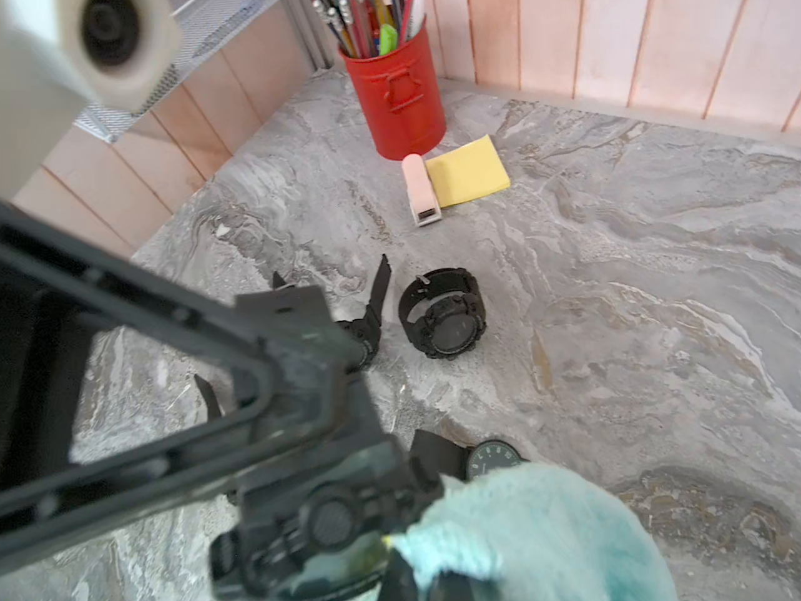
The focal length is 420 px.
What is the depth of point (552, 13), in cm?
46.1
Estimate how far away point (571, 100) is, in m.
0.510
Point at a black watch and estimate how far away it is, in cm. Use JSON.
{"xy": [452, 325], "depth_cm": 33.0}
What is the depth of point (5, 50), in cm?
8.9
